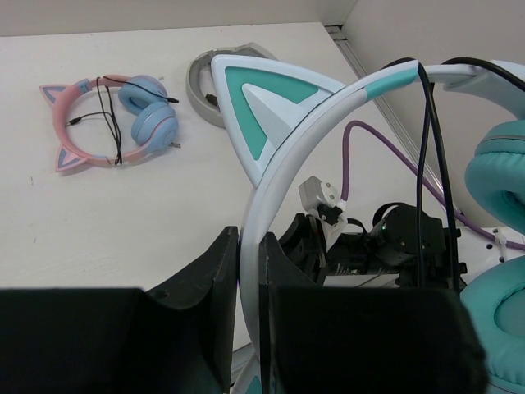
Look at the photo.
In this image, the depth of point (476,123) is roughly 737 mm.
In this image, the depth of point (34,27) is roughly 617 mm.
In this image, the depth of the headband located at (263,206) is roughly 123 mm.
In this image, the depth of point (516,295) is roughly 153 mm.
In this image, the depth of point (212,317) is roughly 75 mm.
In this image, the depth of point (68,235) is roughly 498 mm.
